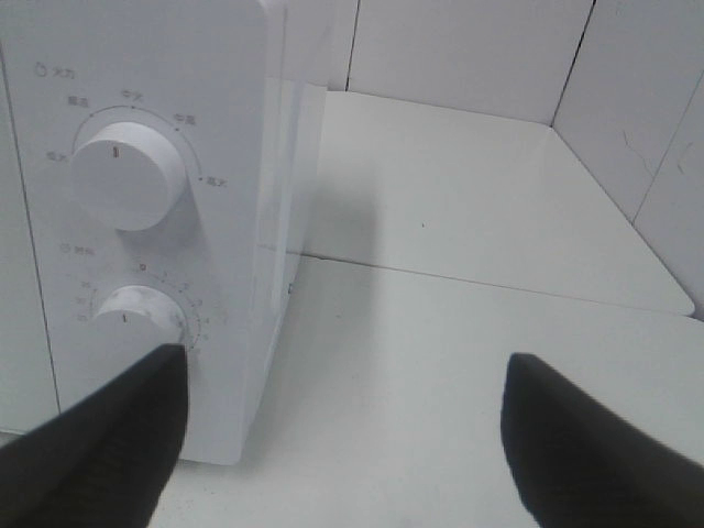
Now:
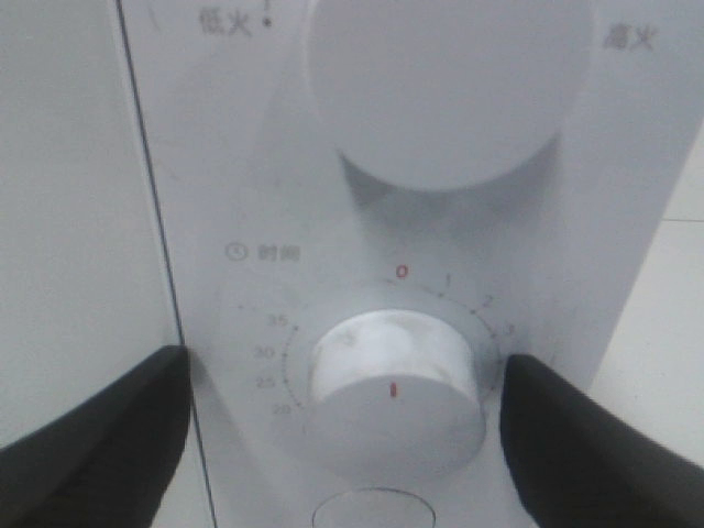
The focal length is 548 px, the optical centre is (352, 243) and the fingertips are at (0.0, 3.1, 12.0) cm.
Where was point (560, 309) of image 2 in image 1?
[221, 294]
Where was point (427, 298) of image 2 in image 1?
[157, 281]
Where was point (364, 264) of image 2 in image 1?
[124, 261]
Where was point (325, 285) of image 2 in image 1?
[107, 269]
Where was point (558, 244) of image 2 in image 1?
[212, 262]
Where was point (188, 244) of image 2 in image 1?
[43, 242]
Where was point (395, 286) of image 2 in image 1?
[140, 274]
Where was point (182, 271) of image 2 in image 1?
[40, 254]
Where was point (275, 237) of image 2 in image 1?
[82, 243]
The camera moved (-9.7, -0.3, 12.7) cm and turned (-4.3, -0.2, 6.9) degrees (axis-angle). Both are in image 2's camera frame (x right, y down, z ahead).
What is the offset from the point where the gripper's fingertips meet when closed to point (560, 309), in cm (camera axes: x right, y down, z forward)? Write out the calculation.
In image 1: (221, 294)
Lens distortion: small
With the camera's turn undone = (221, 294) rotated by (4.3, 0.2, -6.9) degrees = (228, 268)
Parallax in x = 228 − 560 = -332 px
Pixels from centre = 228 − 352 = -124 px
Depth = (focal length × move right − pixels from centre × move ahead) / parallax = (548 × (-9.7) − (-124) × 12.7) / (-332) = (-5315.6 − (-1574.8)) / (-332) = -3740.8 / (-332) = 11.3 cm
Right of the camera = (x − centre x) × depth / focal length = (560 − 352) × 11.3 / 548 = 4.3 cm
Down from the camera = (y − centre y) × depth / focal length = (309 − 243) × 11.3 / 548 = 1.4 cm
From the fingertips = (right, down, depth) − fingertips = (4.3, 1.4, 11.3) − (0.0, 3.1, 12.0) = (4.3, -1.7, -0.7) cm
Would the fingertips close on that exact spot? no
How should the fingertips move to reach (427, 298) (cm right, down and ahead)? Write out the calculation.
In image 1: (157, 281)
Lens distortion: small
With the camera's turn undone = (157, 281) rotated by (4.3, 0.2, -6.9) degrees = (163, 263)
Parallax in x = 163 − 427 = -264 px
Pixels from centre = 163 − 352 = -189 px
Depth = (focal length × move right − pixels from centre × move ahead) / parallax = (548 × (-9.7) − (-189) × 12.7) / (-264) = (-5315.6 − (-2400.3)) / (-264) = -2915.3 / (-264) = 11.0 cm
Right of the camera = (x − centre x) × depth / focal length = (427 − 352) × 11.0 / 548 = 1.5 cm
Down from the camera = (y − centre y) × depth / focal length = (298 − 243) × 11.0 / 548 = 1.1 cm
From the fingertips = (right, down, depth) − fingertips = (1.5, 1.1, 11.0) − (0.0, 3.1, 12.0) = (1.5, -2.0, -1.0) cm
Would the fingertips close on that exact spot? no
